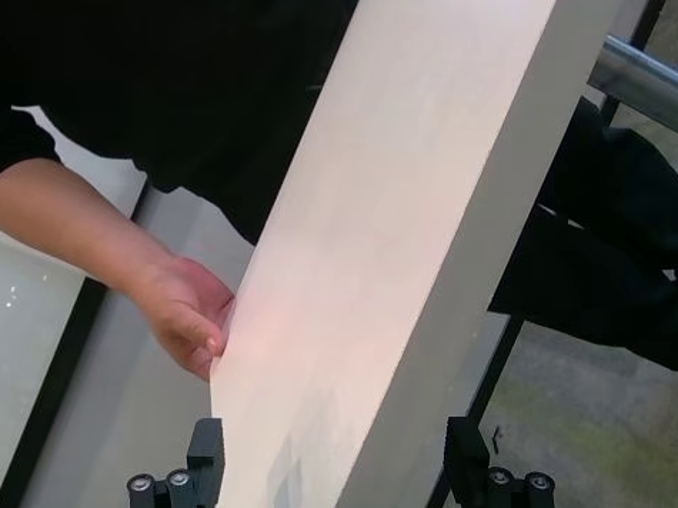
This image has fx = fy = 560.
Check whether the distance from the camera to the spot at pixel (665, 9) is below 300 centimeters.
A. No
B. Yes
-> B. Yes
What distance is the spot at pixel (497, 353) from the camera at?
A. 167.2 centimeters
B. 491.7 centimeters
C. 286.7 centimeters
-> A. 167.2 centimeters
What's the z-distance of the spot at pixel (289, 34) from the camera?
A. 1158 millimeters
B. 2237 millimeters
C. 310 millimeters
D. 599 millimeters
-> D. 599 millimeters
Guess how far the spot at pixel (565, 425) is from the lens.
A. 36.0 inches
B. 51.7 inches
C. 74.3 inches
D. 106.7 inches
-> B. 51.7 inches
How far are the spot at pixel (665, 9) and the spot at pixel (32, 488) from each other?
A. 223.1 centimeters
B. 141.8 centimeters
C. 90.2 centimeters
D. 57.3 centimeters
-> A. 223.1 centimeters
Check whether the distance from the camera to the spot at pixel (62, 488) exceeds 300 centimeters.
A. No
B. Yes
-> A. No
